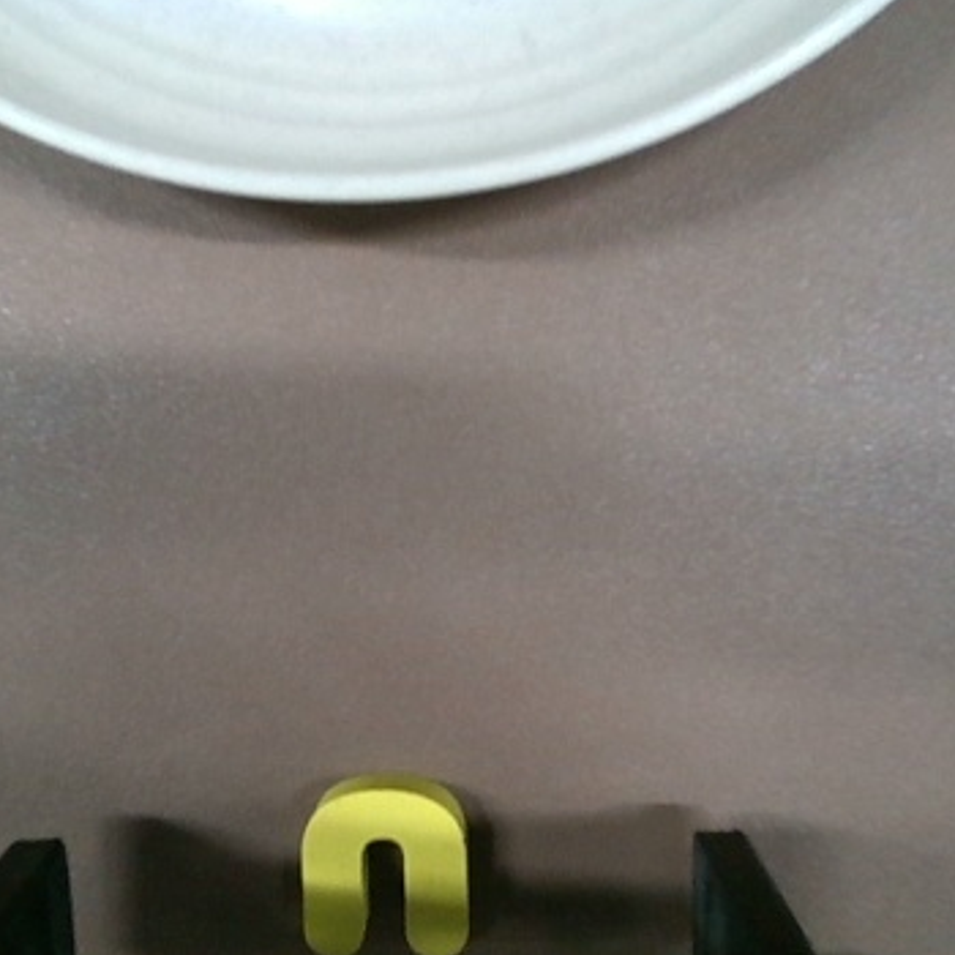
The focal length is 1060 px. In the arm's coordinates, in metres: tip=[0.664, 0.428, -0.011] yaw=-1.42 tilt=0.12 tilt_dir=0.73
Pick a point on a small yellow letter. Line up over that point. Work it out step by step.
Small yellow letter: pixel (386, 817)
Spot straight below the gripper: (383, 849)
Gap right in the image ≈ 0.002 m
Gap up in the image ≈ 0.010 m
Image right, in the arm's axes = (cos(yaw), sin(yaw)) = (cos(-1.42), sin(-1.42)) = (0.150, -0.989)
Image up, in the arm's axes = (-sin(yaw), cos(yaw)) = (0.989, 0.150)
Move = gap right * image right + gap up * image up = 0.002 * (0.150, -0.989) + 0.010 * (0.989, 0.150) = (0.010, 0.000) m
Goal = tip + move = (0.664, 0.428) + (0.010, 0.000) = (0.674, 0.428) m
Length of the move = sqrt(0.010^2 + 0.000^2) = 0.010 m
Lined up to begin with (within 0.02 m)? 0.010 < 0.02, so yes
